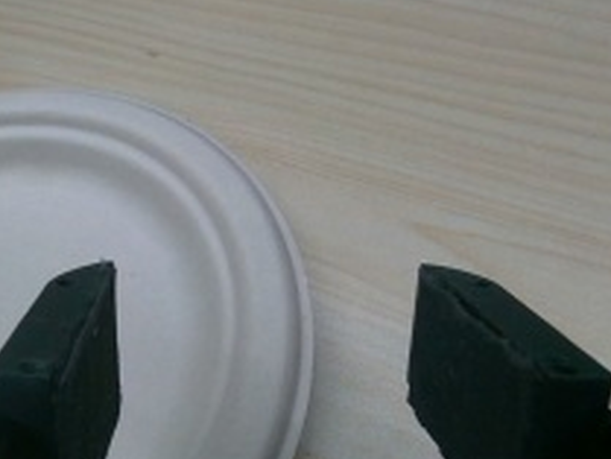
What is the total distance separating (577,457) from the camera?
7.3 centimetres

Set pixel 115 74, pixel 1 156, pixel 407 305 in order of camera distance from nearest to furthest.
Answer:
pixel 407 305 < pixel 1 156 < pixel 115 74

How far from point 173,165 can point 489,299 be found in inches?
4.32

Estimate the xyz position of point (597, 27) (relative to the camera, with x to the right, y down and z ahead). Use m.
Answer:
(0.095, -0.066, 0.231)

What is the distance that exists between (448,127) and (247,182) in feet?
0.22

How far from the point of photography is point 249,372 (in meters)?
0.14

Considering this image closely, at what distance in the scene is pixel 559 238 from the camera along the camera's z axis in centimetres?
17.6

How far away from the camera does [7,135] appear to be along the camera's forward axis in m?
0.18

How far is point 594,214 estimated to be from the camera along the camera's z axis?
182 mm

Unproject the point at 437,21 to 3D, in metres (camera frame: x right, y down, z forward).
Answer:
(0.044, -0.072, 0.234)

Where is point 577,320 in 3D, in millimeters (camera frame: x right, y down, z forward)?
(64, 22, 161)

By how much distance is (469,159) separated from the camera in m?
0.19

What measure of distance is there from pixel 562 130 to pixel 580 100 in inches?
0.57

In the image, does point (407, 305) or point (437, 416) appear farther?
point (407, 305)

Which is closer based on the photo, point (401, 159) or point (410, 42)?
point (401, 159)

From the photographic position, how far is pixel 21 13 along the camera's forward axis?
9.44 inches

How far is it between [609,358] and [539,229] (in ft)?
0.12

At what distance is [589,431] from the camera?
0.07 metres

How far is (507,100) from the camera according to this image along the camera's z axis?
0.21 metres

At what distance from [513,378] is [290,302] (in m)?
0.08

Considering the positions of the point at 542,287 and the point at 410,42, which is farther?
the point at 410,42

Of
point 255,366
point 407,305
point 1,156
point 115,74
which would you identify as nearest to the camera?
point 255,366

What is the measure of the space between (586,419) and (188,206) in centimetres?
11.8
